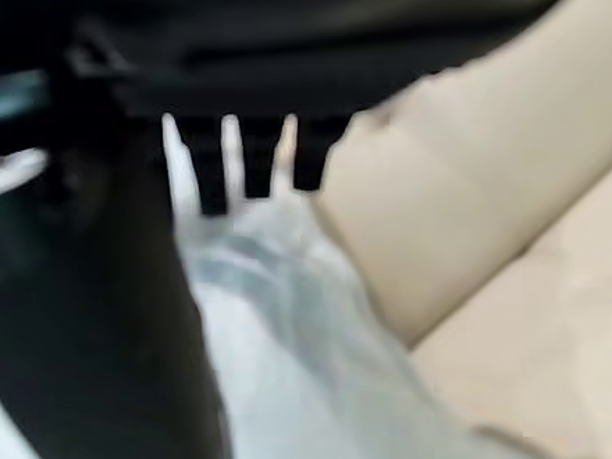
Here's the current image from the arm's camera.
(1) Let me know the depth of the surface at (520, 45).
(a) 39.0 cm
(b) 76.8 cm
(c) 151.3 cm
(d) 19.8 cm
Solution: a
(2) How much larger is the depth of the surface at (155, 405) than that of the surface at (312, 98)?
(a) 1.3 cm
(b) 2.7 cm
(c) 0.6 cm
Solution: b
(3) distance camera the surface at (490, 34)
(a) 4.7 cm
(b) 3.3 cm
(c) 6.6 cm
Solution: c
(4) What's the z-distance of the surface at (47, 277) from the camera?
(a) 3.8 cm
(b) 2.2 cm
(c) 6.6 cm
Solution: c
